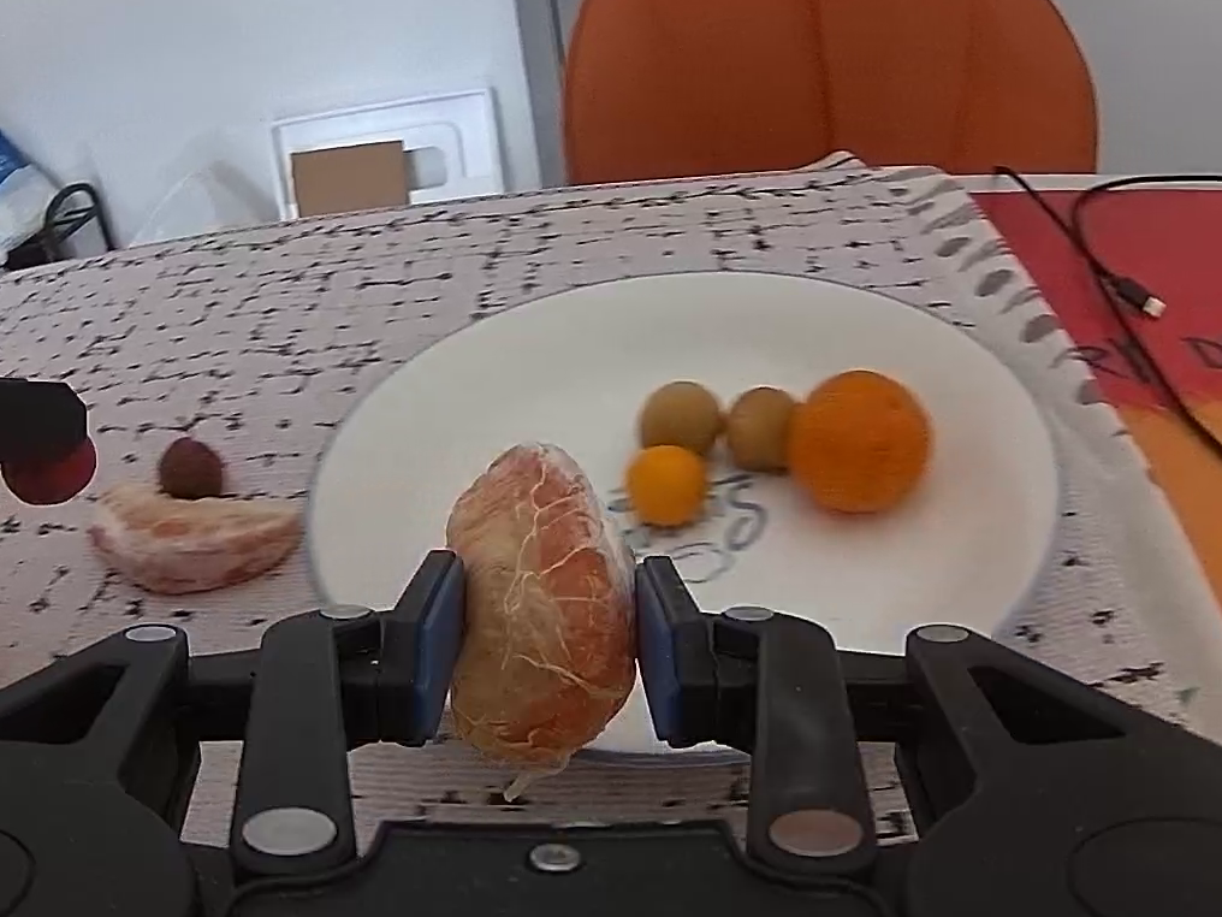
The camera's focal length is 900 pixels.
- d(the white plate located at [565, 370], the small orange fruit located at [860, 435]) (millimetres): 113
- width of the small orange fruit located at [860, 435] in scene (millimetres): 41
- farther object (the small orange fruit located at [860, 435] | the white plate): white plate
